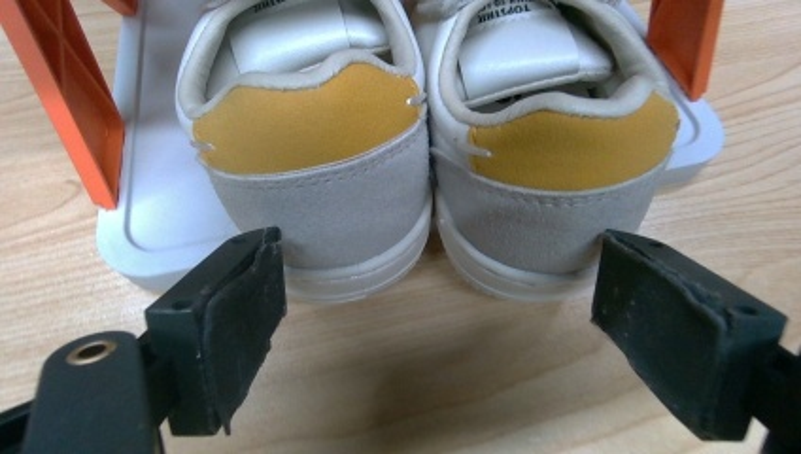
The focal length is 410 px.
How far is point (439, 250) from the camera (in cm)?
15.0
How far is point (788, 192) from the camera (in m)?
0.163
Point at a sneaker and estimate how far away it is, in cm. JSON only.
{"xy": [299, 89], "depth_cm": 7.6}
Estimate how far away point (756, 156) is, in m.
0.171
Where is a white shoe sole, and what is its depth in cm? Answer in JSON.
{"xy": [342, 284], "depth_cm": 10.7}
